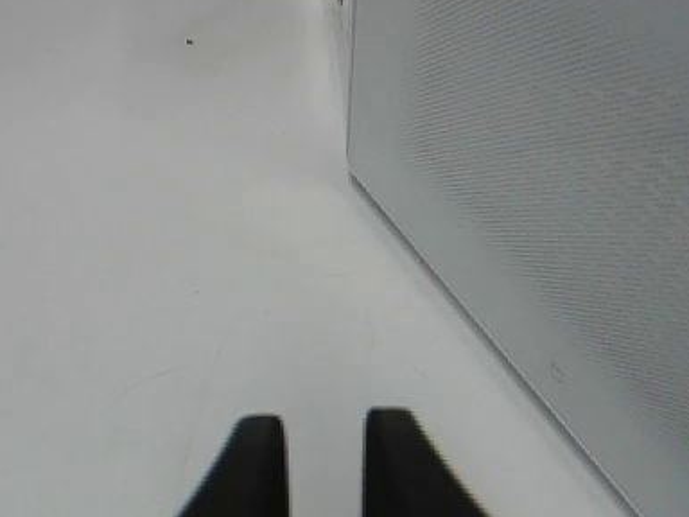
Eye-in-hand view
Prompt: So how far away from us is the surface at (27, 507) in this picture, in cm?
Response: It's roughly 37.6 centimeters from the lens.

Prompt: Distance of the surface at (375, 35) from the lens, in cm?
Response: 41.9 centimeters from the camera.

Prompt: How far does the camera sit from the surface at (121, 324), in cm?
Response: Depth: 43.9 centimeters.

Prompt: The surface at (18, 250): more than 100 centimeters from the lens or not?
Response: no

